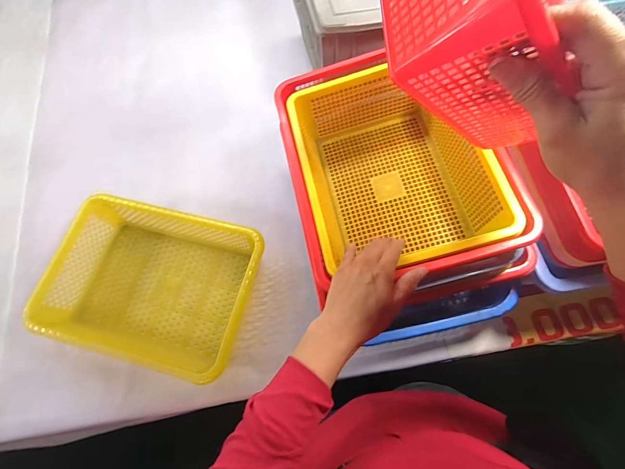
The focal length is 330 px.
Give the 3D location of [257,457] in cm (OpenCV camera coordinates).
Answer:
(-4.5, 18.5, 27.7)

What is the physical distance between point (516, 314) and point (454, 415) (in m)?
0.29

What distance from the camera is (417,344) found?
580 millimetres

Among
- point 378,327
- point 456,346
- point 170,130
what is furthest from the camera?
point 170,130

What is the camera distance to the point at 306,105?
0.52m

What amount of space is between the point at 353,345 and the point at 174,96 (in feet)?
2.55

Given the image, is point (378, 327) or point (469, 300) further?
point (469, 300)

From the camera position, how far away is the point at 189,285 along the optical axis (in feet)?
2.12

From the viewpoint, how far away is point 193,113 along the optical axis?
81.5cm

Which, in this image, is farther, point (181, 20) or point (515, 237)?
point (181, 20)

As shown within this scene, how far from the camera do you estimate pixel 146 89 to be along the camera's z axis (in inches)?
32.93

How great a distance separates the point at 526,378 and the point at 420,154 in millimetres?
704

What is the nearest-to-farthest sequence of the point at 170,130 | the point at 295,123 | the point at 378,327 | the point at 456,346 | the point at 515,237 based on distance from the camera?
the point at 378,327 < the point at 515,237 < the point at 295,123 < the point at 456,346 < the point at 170,130

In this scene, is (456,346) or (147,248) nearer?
(456,346)

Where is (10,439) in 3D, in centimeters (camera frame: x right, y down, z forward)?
(-54.2, 36.8, 59.8)

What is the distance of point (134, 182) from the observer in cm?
71.8

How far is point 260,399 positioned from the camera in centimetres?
31.4

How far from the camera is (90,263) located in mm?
655

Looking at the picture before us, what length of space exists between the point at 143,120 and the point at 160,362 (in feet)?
1.83

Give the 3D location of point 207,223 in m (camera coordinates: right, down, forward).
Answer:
(-0.186, -0.020, 0.594)

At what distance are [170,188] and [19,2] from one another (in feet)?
2.74

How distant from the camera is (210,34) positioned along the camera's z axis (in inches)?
35.48

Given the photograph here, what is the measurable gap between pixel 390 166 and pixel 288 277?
0.919 ft
